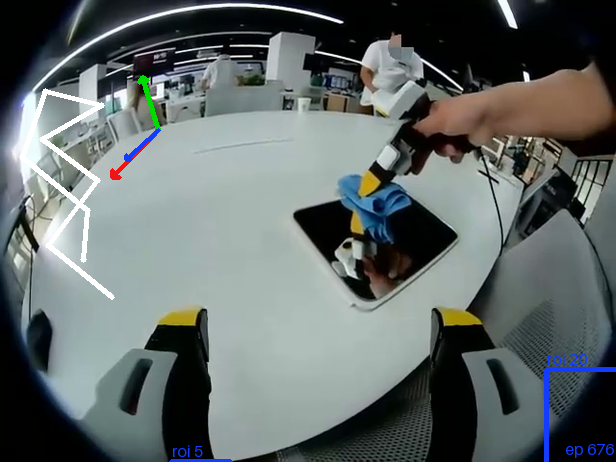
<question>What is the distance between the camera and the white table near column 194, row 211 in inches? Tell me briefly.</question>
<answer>11.2 inches or so.</answer>
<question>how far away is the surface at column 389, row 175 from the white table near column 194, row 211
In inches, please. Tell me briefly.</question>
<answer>~11.8 inches</answer>
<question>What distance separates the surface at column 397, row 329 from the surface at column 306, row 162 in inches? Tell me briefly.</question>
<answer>It comes to 15.9 inches.</answer>
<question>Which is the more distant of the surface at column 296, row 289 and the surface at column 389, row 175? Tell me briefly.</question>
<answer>The surface at column 389, row 175 lies farther out.</answer>
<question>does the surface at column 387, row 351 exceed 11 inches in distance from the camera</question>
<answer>No</answer>
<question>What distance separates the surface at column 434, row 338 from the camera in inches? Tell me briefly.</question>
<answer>Maybe 3.3 inches.</answer>
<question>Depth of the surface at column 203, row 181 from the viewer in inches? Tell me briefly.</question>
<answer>The depth is 14.3 inches.</answer>
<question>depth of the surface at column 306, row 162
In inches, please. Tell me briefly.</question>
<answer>18.3 inches from the camera.</answer>
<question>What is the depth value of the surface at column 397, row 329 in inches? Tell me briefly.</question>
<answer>6.9 inches.</answer>
